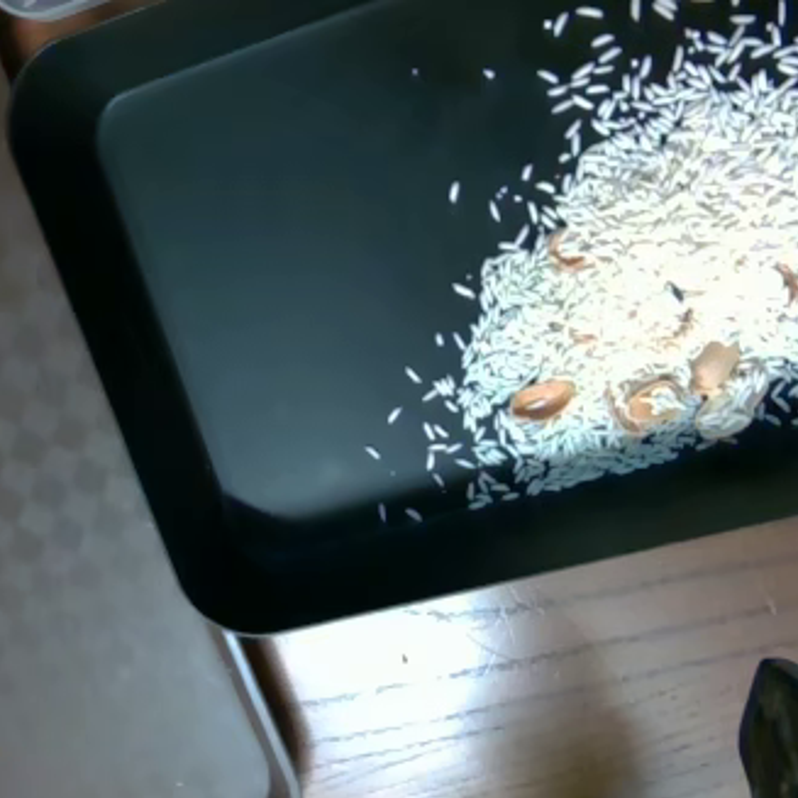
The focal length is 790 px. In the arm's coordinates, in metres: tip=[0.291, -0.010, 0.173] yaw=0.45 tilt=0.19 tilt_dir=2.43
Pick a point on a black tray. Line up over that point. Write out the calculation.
Black tray: at (247, 133)
Going straight down, the gripper lands at: (385, 403)
Offset right in the image ≈ -0.045 m
Offset up in the image ≈ 0.087 m
Image right, in the arm's axes = (cos(yaw), sin(yaw)) = (cos(0.45), sin(0.45)) = (0.900, 0.435)
Image up, in the arm's axes = (-sin(yaw), cos(yaw)) = (-0.435, 0.900)
Move = offset right × image right + offset up × image up = -0.045 × (0.900, 0.435) + 0.087 × (-0.435, 0.900) = (-0.078, 0.059) m
Target = tip + move = (0.291, -0.010) + (-0.078, 0.059) = (0.213, 0.049) m
Distance to move = √((-0.078)² + 0.059²) = 0.098 m
Lined up already (within 0.02 m)? 0.098 ≥ 0.02, so no
